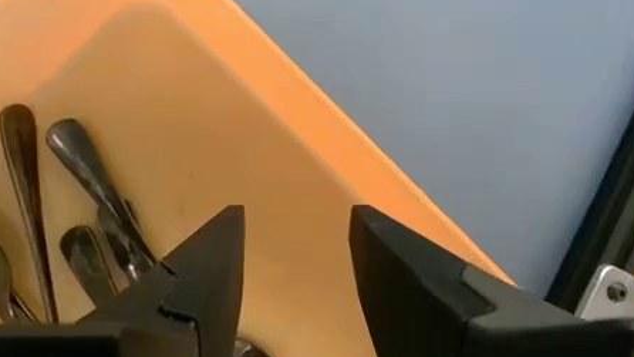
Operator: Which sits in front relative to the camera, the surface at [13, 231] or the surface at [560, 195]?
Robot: surface at [13, 231]
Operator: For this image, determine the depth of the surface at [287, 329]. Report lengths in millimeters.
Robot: 211
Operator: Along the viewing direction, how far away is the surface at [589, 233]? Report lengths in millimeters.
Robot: 242
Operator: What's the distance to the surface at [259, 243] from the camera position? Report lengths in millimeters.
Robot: 209
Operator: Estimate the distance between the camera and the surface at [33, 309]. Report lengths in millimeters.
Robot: 191
